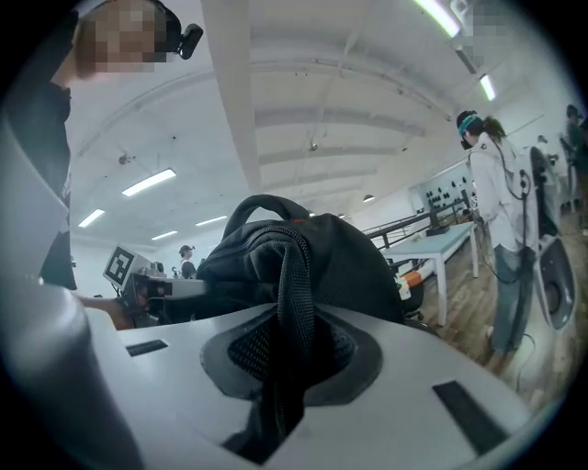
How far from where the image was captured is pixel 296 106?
7.127 ft

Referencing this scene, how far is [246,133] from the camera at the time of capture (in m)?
1.03

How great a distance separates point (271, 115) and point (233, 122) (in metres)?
2.03

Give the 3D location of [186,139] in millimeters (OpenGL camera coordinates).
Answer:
(-2151, 1942, -2086)

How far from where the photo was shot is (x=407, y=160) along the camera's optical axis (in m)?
4.44

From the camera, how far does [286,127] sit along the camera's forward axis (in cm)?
276.2

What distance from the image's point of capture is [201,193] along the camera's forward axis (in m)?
4.19

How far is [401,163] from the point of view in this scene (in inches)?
187.17

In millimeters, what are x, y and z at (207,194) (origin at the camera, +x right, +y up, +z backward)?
(-3038, 1467, -4376)

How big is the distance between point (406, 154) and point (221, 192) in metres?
7.56

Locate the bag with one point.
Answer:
[340, 262]

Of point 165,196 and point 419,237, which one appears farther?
point 165,196

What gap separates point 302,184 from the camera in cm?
564.3

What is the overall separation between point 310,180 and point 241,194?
2847mm

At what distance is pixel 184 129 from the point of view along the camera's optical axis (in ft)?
6.02

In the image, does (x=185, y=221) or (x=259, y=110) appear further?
(x=185, y=221)

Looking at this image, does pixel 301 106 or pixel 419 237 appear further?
pixel 301 106

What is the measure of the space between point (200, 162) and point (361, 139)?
190.33 inches
